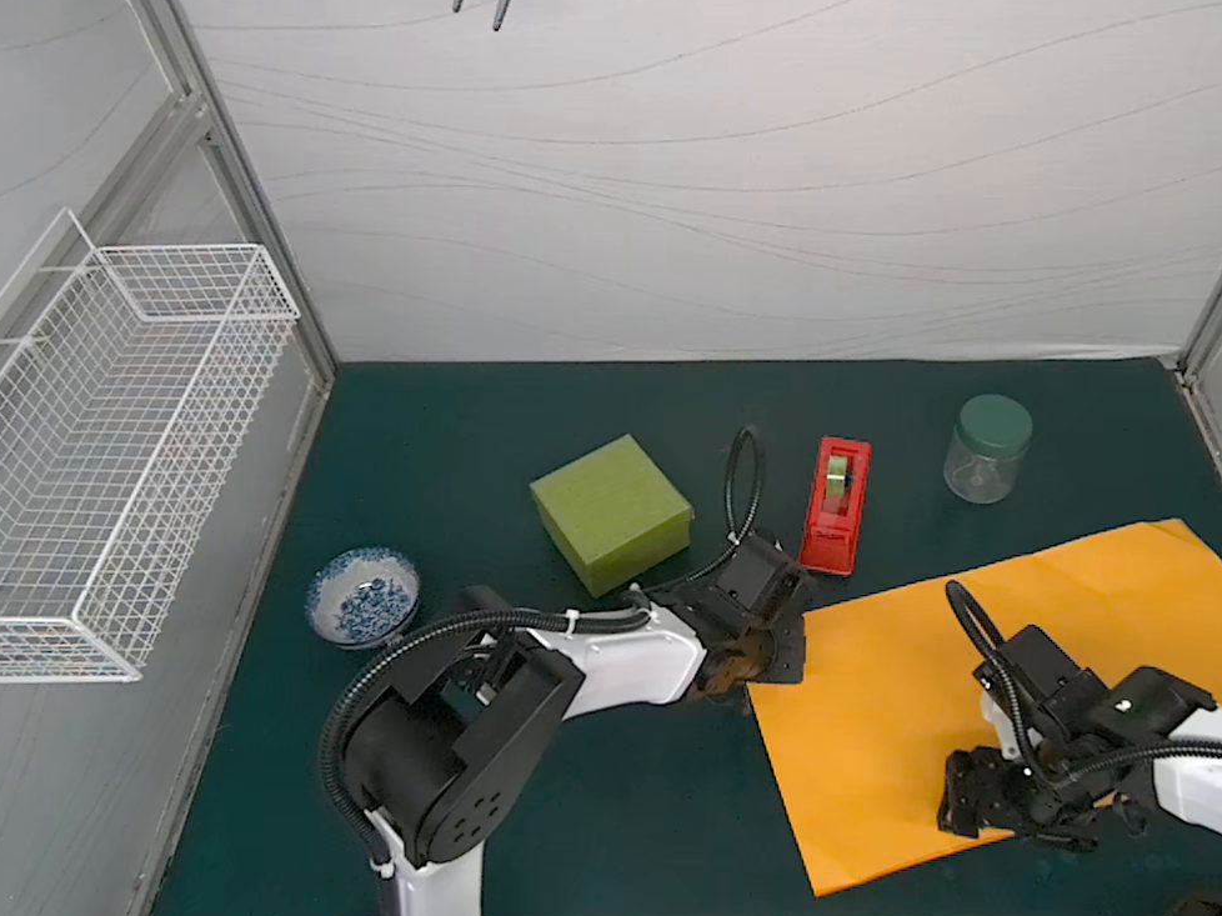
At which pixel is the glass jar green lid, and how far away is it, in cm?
(987, 439), 103.5 cm
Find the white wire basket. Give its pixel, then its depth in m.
(33, 510), 0.696 m
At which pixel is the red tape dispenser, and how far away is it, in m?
(832, 540), 0.993 m
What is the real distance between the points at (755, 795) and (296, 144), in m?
0.851
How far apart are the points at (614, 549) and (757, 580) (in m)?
0.257
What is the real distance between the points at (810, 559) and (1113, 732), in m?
0.462
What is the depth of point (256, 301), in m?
0.770
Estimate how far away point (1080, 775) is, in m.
0.602
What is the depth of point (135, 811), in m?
0.859
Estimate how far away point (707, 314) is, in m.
1.195
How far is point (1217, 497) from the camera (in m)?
1.122
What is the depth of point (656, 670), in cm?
63.8
